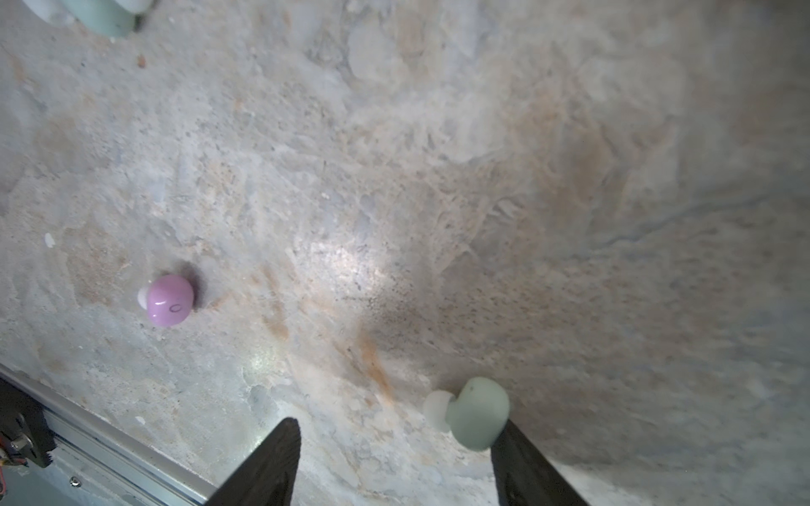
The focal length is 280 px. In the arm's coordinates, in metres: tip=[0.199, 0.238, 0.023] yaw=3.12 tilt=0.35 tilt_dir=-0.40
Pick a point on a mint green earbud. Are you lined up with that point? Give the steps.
Mint green earbud: at (478, 414)
Spot straight below the gripper: (404, 402)
Offset right in the picture ≈ 0.026 m
Offset up in the picture ≈ 0.012 m (measured parallel to the ground, though from here the point appears below the landing spot)
Picture right, in the arm's axes = (cos(yaw), sin(yaw)) = (cos(3.12), sin(3.12)) = (-1.000, 0.022)
Picture up, in the arm's axes = (-sin(yaw), cos(yaw)) = (-0.022, -1.000)
Move = offset right × picture right + offset up × picture up = 0.026 × (-1.000, 0.022) + 0.012 × (-0.022, -1.000) = (-0.026, -0.011) m
New position = tip + move = (0.199, 0.238) + (-0.026, -0.011) = (0.173, 0.227) m
Distance to move = √((-0.026)² + (-0.011)²) = 0.028 m
Lined up (within 0.02 m)? 0.028 ≥ 0.02, so no
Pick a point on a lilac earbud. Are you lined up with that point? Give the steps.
Lilac earbud: at (170, 300)
Spot straight below the gripper: (404, 402)
Offset right in the picture ≈ -0.094 m
Offset up in the picture ≈ 0.031 m
Picture right, in the arm's axes = (cos(yaw), sin(yaw)) = (cos(3.12), sin(3.12)) = (-1.000, 0.022)
Picture up, in the arm's axes = (-sin(yaw), cos(yaw)) = (-0.022, -1.000)
Move = offset right × picture right + offset up × picture up = -0.094 × (-1.000, 0.022) + 0.031 × (-0.022, -1.000) = (0.093, -0.033) m
New position = tip + move = (0.199, 0.238) + (0.093, -0.033) = (0.292, 0.205) m
Distance to move = √(0.093² + (-0.033)²) = 0.099 m
Lined up (within 0.02 m)? 0.099 ≥ 0.02, so no
